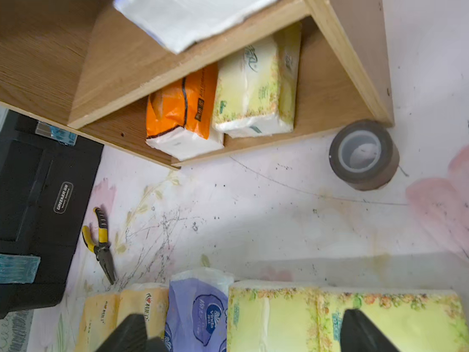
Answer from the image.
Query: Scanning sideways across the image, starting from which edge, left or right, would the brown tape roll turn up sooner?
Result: Right
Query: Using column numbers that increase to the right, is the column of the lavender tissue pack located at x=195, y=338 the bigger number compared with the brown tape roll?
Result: No
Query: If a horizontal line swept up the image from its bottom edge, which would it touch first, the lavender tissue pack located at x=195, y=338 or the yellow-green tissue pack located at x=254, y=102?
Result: The lavender tissue pack
